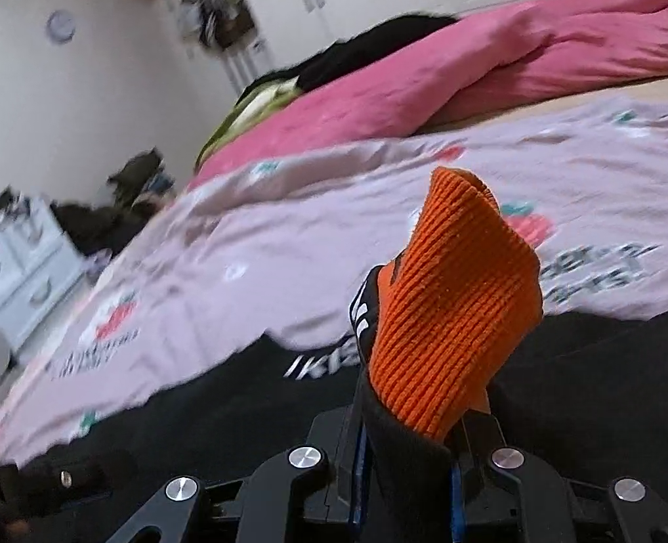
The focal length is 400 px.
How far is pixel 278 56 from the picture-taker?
234.5 cm

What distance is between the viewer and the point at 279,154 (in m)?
0.754

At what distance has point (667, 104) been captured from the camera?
407 millimetres

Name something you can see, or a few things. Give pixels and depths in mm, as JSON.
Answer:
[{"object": "pink duvet", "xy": [514, 47], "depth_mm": 687}]

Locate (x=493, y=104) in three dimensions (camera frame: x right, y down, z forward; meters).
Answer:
(0.311, -0.342, 0.718)

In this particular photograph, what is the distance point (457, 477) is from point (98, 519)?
310mm

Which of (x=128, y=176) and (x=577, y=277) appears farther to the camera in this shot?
(x=128, y=176)

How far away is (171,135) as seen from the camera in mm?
2798

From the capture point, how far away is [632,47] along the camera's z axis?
606 mm

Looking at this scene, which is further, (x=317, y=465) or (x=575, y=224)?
(x=575, y=224)

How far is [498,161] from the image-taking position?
487mm

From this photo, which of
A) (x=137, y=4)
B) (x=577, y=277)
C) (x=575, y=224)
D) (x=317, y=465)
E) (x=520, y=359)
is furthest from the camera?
(x=137, y=4)

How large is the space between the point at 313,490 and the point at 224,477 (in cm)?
20.8

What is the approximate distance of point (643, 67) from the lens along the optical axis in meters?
0.598

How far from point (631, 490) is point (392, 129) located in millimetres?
706

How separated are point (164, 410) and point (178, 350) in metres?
0.092

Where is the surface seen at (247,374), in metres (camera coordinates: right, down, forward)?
(-0.075, 0.086, 0.328)

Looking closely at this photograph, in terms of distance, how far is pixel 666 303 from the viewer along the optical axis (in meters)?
0.198
